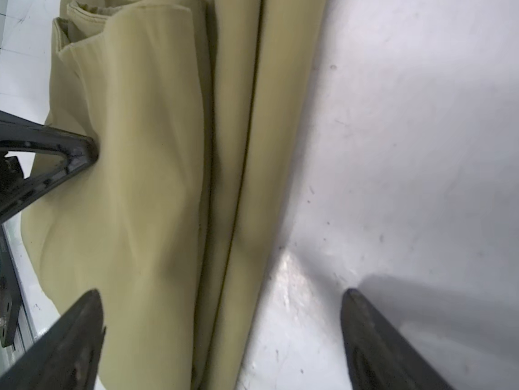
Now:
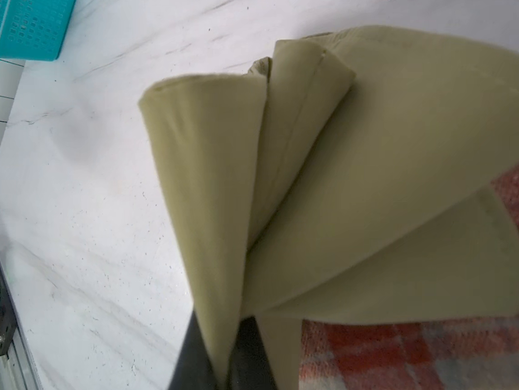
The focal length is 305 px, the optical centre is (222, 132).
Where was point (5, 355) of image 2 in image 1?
[11, 345]
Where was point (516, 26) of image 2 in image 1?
out of view
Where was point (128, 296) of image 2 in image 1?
hidden
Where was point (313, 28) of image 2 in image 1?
out of view
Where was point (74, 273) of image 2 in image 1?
hidden
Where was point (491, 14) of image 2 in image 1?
out of view
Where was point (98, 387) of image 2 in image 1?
out of view
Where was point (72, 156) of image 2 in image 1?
out of view
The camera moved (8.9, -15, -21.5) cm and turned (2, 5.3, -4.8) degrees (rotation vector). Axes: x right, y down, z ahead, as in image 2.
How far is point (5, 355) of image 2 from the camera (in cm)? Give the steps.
Match in image 1: (11, 345)
Lens distortion: small, but non-square pixels can throw off triangulation
Depth ≈ 54.0 cm
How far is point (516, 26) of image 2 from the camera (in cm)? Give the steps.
Match in image 1: out of view, so can't triangulate
Depth ≈ 17.7 cm
